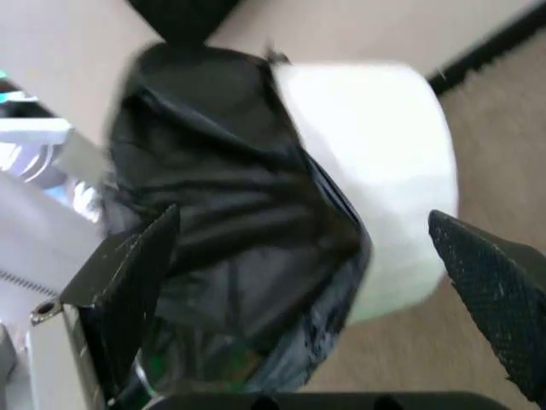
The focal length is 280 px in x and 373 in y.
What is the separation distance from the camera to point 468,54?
0.556m

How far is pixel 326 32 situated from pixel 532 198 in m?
0.409

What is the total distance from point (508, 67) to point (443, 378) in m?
0.447

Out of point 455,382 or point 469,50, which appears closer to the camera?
point 455,382

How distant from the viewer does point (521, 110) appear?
0.479 metres

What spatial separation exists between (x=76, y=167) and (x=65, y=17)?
0.628 meters

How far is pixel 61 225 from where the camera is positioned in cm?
119.4

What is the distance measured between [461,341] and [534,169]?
0.785 feet

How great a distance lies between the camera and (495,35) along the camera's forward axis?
53.3 centimetres

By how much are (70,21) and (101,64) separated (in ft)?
0.246

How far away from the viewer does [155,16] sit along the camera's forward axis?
0.490 m

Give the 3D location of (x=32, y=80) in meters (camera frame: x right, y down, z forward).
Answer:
(-0.533, -0.214, 0.624)

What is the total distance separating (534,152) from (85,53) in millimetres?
850

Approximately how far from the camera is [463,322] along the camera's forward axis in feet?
1.418

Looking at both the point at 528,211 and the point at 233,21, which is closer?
the point at 528,211

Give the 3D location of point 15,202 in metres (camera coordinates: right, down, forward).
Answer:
(-1.006, -0.015, 1.099)

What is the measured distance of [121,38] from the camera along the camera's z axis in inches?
21.96

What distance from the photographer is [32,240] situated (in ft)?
3.630

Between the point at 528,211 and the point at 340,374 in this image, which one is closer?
the point at 528,211

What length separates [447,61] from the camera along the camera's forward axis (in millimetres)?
579

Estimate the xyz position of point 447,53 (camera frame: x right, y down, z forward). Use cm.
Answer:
(37.1, -23.8, 56.6)
